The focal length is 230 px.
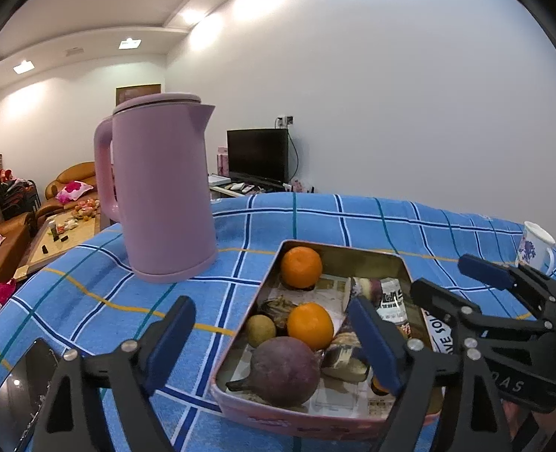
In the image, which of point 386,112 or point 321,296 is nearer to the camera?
point 321,296

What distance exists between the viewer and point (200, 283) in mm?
266

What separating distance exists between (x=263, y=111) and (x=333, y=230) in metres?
1.899

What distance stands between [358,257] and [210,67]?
3.007 metres

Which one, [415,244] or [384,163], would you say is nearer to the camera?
[415,244]

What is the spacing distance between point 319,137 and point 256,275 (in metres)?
1.555

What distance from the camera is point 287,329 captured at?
163 mm

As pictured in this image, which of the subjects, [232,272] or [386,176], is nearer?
[232,272]

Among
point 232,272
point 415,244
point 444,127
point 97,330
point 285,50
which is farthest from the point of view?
point 285,50

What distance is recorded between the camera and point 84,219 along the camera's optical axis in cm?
131.2

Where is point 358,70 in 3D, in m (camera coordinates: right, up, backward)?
(0.554, 1.062, -1.219)

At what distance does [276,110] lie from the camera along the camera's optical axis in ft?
5.926

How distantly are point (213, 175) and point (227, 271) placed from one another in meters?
2.288

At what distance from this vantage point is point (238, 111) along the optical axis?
2.130 meters

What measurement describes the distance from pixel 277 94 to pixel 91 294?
1.986 m

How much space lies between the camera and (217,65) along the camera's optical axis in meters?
2.169

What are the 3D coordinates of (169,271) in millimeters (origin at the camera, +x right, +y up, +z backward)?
(-137, -57, -259)

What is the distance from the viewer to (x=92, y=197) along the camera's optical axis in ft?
7.309

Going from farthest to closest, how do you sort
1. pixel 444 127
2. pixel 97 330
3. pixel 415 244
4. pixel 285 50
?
pixel 285 50 > pixel 444 127 > pixel 415 244 > pixel 97 330

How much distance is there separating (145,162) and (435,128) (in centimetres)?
144.1

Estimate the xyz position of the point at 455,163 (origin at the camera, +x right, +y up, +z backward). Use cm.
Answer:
(103.3, 38.1, -99.3)

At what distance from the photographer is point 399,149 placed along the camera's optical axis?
1228 mm

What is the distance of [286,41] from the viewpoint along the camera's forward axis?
1.491 m
